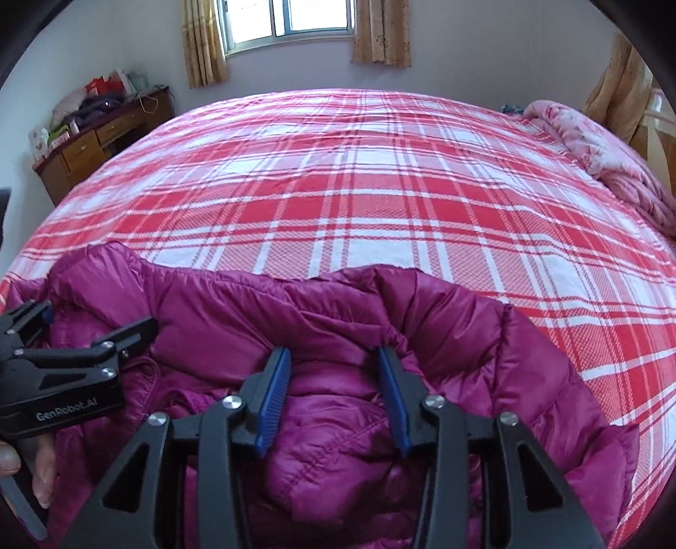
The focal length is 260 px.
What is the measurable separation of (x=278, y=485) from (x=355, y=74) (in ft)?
6.297

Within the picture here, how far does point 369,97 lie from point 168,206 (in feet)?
2.262

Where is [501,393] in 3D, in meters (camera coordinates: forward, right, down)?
(0.086, 0.073, 0.045)

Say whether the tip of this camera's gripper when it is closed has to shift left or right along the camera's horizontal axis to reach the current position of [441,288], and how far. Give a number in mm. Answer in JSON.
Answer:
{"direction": "right", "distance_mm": 54}

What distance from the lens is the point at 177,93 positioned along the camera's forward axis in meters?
1.425

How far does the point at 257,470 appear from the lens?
0.246 feet

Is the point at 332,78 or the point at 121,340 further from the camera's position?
the point at 332,78

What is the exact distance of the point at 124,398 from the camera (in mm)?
81

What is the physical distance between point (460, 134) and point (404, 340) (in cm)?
43.4

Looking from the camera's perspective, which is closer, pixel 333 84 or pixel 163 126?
pixel 163 126

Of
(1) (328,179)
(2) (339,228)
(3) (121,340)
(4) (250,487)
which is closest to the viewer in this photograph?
(4) (250,487)

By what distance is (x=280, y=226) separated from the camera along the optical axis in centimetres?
19.1

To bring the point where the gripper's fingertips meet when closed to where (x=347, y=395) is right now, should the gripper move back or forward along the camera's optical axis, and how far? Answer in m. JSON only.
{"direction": "back", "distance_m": 0.026}

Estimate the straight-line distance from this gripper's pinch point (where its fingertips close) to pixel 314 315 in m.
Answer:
0.029

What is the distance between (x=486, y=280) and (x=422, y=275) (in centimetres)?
6.0

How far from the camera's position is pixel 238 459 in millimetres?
63

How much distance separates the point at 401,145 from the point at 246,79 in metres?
1.859

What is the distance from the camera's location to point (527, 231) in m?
0.180

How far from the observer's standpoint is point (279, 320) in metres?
0.116

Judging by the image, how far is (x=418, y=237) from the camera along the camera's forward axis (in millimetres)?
174

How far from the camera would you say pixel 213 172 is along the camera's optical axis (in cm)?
27.7

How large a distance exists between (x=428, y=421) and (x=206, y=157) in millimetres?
411

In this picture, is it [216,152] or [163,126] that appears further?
[163,126]

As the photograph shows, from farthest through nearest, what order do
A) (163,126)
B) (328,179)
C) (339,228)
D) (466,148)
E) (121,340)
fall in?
(163,126) → (466,148) → (328,179) → (339,228) → (121,340)

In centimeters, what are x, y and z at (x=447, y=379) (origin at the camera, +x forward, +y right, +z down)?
(10.6, 5.5, 4.2)

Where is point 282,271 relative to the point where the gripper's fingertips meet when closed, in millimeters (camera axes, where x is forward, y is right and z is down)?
(32, -30, -47)

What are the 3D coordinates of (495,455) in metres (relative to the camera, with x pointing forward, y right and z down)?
(0.054, 0.050, 0.051)
